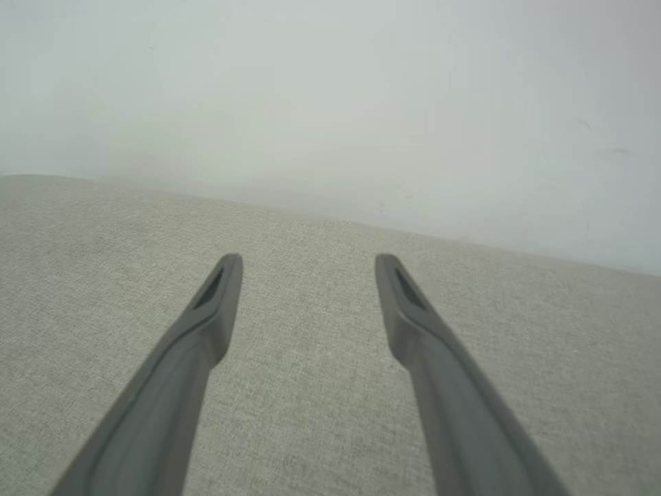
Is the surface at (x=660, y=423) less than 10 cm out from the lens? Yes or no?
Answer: no
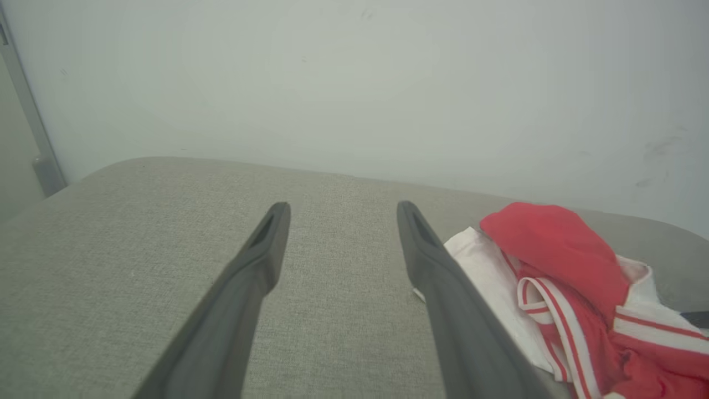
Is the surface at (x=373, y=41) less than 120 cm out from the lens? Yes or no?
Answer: yes
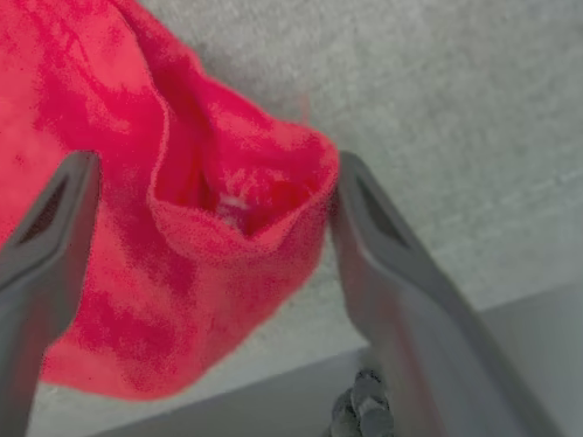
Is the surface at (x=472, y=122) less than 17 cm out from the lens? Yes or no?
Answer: yes
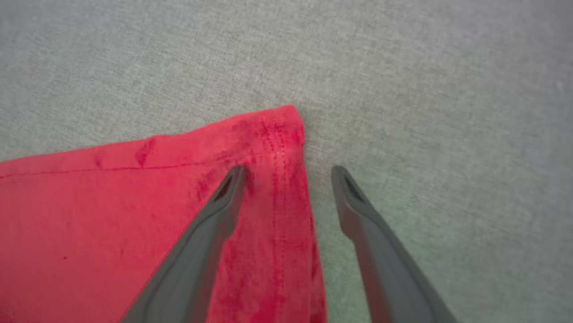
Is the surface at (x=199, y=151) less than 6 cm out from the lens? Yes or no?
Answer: no
